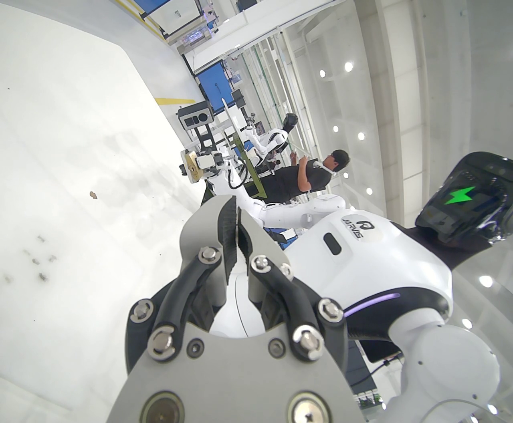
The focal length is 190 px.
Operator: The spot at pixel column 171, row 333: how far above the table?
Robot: 22.3cm
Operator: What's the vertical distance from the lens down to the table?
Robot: 27.1cm
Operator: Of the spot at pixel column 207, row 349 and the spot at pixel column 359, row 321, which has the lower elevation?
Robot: The spot at pixel column 207, row 349
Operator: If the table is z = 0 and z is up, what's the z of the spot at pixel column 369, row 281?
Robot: 36.9cm
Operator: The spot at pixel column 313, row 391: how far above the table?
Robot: 26.0cm
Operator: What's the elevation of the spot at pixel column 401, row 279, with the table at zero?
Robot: 41.9cm
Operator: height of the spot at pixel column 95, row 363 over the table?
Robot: 0.0cm
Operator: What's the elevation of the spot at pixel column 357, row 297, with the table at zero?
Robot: 33.9cm
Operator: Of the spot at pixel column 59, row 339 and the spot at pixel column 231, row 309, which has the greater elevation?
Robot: The spot at pixel column 231, row 309
